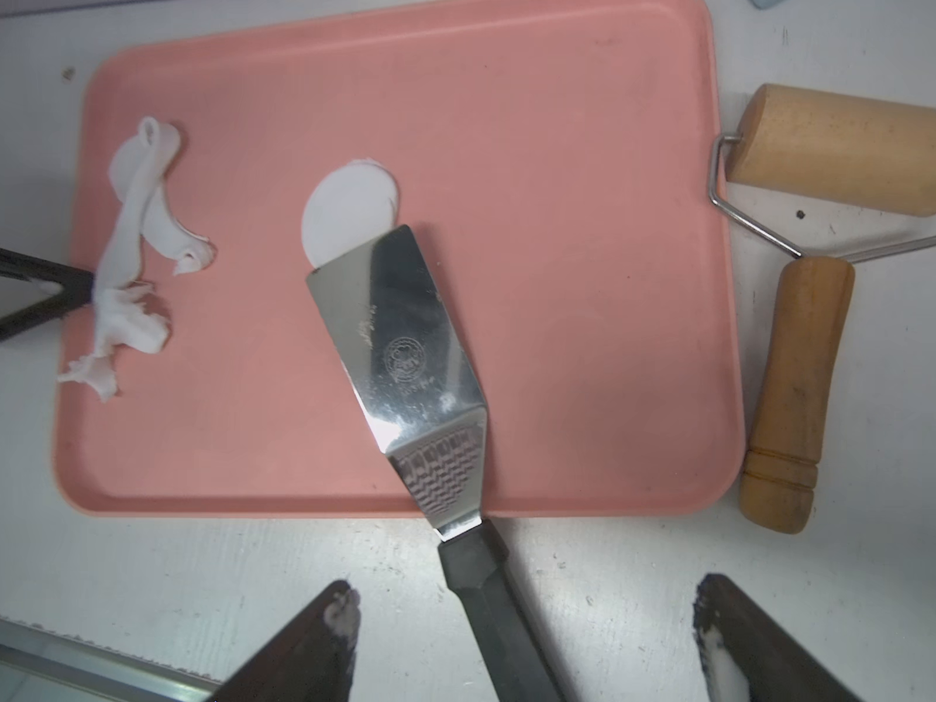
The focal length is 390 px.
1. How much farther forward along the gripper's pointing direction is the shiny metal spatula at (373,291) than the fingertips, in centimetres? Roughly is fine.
14 centimetres forward.
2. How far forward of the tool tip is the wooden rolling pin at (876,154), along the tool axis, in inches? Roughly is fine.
5 inches in the pointing direction.
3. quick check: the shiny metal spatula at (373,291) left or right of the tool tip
For the shiny metal spatula at (373,291), it's left.
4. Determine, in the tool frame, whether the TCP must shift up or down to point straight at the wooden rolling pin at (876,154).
Go up.
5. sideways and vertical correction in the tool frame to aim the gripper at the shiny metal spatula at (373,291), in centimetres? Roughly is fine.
You'd move 7 centimetres left and 3 centimetres up.
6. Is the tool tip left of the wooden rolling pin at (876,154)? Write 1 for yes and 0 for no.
1
